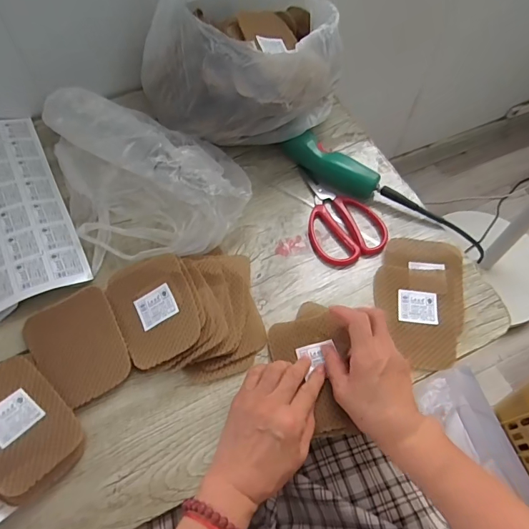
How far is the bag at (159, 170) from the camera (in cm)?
54.9
